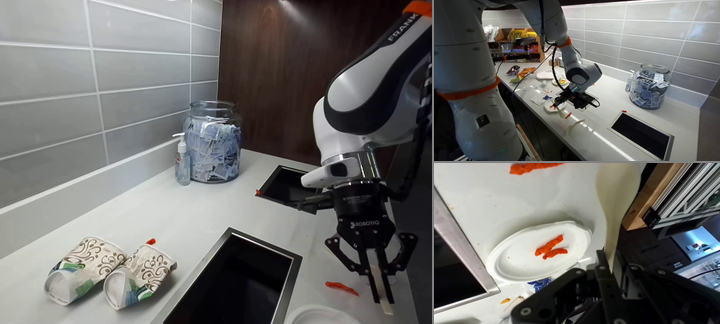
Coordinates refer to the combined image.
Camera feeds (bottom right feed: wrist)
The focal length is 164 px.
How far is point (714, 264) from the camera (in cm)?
217.0
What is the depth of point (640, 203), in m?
0.358
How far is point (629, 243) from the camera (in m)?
1.634
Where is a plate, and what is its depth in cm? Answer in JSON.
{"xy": [519, 268], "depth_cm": 25.3}
